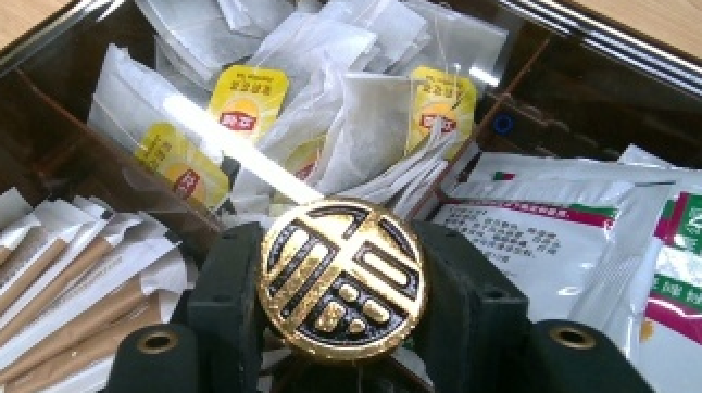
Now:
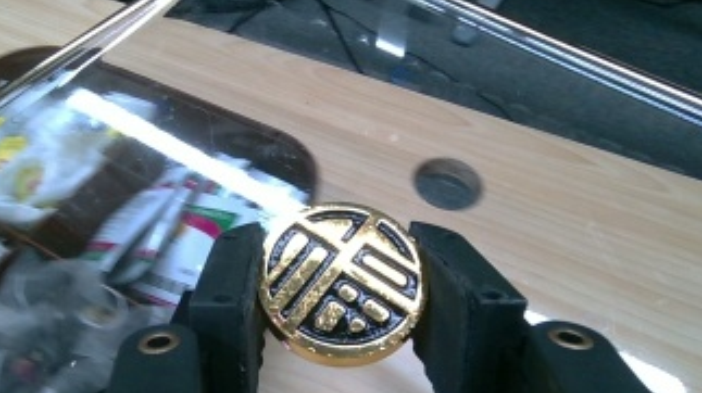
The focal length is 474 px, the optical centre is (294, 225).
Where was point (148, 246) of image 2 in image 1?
hidden
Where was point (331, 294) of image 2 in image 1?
moved
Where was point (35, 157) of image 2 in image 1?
[314, 120]
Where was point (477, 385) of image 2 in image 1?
on the gripper
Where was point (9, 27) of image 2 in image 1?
out of view
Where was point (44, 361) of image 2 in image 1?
out of view
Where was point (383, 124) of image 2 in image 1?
out of view
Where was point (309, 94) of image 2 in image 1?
[686, 37]
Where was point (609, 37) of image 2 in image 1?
out of view
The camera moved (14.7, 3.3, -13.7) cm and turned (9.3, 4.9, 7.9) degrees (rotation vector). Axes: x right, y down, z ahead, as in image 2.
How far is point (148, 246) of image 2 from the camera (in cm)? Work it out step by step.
Same point in image 1: hidden, so can't triangulate
Estimated depth: about 25.1 cm
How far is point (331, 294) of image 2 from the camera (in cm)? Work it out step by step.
Same point in image 1: it moved, so can't triangulate
Estimated depth: about 8.7 cm
